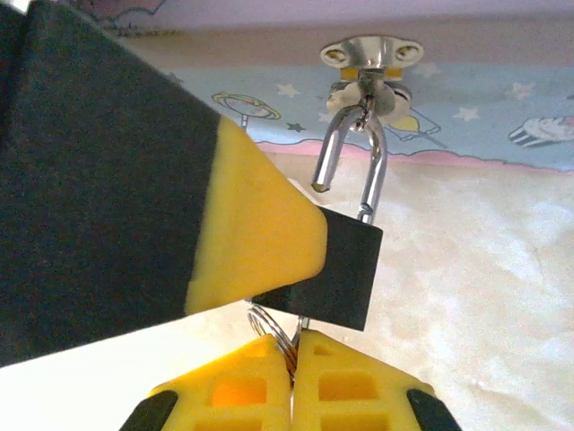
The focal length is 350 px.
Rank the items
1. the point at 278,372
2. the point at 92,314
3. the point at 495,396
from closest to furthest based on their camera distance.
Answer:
the point at 92,314 < the point at 278,372 < the point at 495,396

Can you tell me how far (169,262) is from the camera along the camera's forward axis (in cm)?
5.3

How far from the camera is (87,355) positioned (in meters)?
0.15

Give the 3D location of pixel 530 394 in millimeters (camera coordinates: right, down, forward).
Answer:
(76, 54, 109)

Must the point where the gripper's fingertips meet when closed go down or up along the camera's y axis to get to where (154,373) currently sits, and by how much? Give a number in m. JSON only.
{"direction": "down", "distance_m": 0.027}

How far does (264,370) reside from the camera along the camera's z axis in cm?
7.1

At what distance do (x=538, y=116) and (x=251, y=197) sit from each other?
3.32 inches

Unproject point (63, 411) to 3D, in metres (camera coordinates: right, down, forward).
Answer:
(-0.094, 0.081, 0.147)

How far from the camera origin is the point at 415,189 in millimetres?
133

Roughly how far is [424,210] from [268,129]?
0.07m

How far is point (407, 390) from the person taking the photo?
64 millimetres

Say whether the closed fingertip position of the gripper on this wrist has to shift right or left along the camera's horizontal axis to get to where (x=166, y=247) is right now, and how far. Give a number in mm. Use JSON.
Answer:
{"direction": "left", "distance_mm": 19}

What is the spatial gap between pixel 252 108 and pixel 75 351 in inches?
5.08

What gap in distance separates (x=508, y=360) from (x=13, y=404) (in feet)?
0.65

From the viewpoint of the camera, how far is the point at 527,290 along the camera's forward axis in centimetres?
11.6

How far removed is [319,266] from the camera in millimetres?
88

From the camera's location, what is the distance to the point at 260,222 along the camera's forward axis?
69 mm

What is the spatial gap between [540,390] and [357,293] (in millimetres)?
70

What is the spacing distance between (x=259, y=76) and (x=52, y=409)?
160 millimetres

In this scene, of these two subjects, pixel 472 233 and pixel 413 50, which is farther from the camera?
pixel 472 233

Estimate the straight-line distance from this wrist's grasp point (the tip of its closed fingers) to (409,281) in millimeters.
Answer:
56

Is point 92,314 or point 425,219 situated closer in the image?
point 92,314

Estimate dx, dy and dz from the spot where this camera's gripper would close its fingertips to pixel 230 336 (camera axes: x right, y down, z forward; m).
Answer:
(-0.023, 0.010, 0.044)

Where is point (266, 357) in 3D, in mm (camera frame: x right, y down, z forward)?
(-4, 30, 77)

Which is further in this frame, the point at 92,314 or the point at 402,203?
the point at 402,203

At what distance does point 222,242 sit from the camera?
0.06 m

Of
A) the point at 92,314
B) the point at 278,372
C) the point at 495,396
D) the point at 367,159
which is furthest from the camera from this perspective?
the point at 367,159
